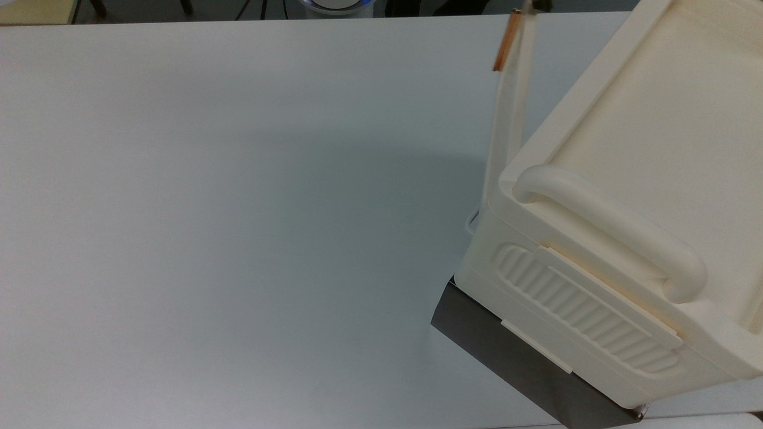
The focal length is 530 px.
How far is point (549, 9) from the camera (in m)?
0.571
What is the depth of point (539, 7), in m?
0.570
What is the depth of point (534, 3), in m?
0.571
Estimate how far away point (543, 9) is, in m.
0.569
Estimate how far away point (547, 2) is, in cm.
56.5
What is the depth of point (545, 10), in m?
0.575
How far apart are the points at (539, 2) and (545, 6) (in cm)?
0.9
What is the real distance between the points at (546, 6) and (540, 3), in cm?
1.0
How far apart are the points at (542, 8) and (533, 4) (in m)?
0.011
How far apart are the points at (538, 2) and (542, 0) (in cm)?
0.8
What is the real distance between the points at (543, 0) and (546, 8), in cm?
1.2
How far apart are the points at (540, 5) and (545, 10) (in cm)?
1.3
